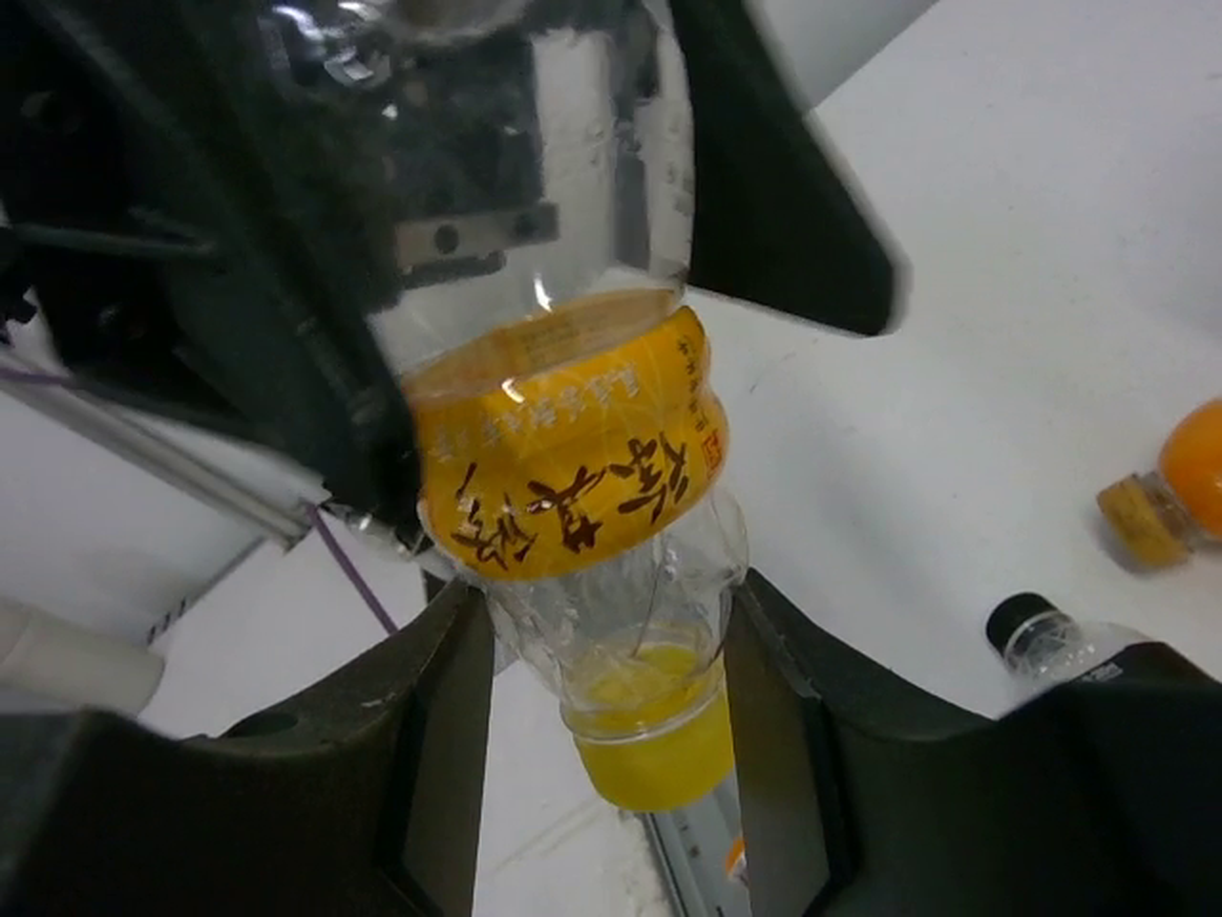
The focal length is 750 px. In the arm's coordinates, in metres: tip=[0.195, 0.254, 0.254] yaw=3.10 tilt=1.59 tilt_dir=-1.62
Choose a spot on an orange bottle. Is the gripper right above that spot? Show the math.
Orange bottle: pixel (1165, 511)
Going straight down, the gripper lands at: (982, 873)
Error right in the picture ≈ 0.123 m
Error up in the picture ≈ 0.110 m
Picture right, in the arm's axes = (cos(yaw), sin(yaw)) = (cos(3.10), sin(3.10)) = (-0.999, 0.042)
Picture up, in the arm's axes = (-sin(yaw), cos(yaw)) = (-0.042, -0.999)
Move = error right · picture right + error up · picture up = 0.123 · (-0.999, 0.042) + 0.110 · (-0.042, -0.999) = (-0.127, -0.105) m
Target = tip + move = (0.195, 0.254) + (-0.127, -0.105) = (0.068, 0.149) m
Distance to move = √((-0.127)² + (-0.105)²) = 0.165 m
Lined up (within 0.02 m)? 0.165 ≥ 0.02, so no
